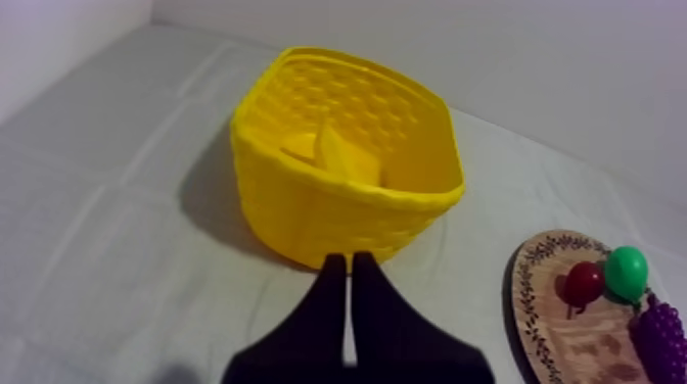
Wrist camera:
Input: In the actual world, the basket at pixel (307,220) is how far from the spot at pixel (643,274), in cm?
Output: 45.8 cm
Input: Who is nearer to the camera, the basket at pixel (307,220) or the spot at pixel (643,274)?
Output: the basket at pixel (307,220)
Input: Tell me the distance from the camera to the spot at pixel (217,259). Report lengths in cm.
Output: 33.6 cm
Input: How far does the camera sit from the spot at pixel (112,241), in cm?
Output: 31.5 cm
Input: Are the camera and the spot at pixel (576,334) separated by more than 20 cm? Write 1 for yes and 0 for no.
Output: 1
